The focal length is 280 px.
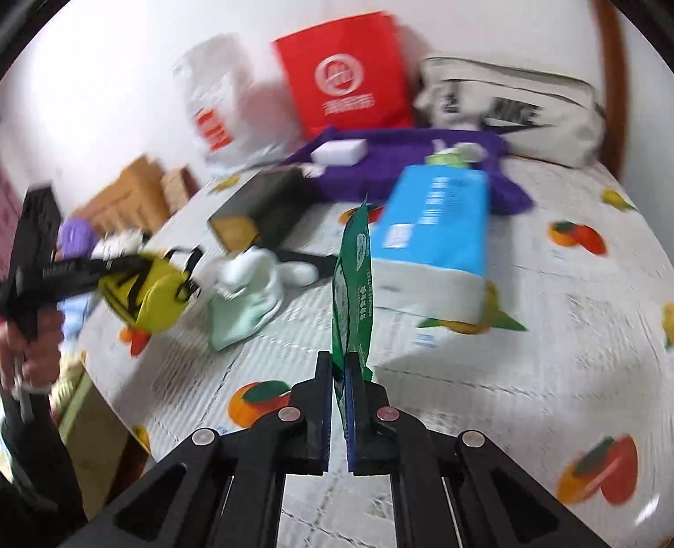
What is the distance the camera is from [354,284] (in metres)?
0.112

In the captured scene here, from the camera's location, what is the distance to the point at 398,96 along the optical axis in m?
0.426

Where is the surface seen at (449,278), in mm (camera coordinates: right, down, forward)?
(73, 2, 168)

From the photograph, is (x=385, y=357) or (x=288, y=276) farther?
(x=288, y=276)

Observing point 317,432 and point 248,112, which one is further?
point 248,112

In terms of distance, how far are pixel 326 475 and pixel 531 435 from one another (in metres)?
0.132

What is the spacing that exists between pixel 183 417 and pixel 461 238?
26.6 cm

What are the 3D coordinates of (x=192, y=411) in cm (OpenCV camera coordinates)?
(-12.5, 11.7, 19.1)

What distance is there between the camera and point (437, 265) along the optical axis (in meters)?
0.168

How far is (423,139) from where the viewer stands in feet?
1.401

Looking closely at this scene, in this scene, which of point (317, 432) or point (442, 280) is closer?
point (317, 432)

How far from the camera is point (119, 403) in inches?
8.32

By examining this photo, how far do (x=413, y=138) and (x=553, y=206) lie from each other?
27.0cm

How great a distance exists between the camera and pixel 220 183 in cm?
58.1

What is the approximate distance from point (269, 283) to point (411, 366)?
139mm

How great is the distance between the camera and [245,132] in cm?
49.0

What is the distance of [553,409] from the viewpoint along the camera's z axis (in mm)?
122
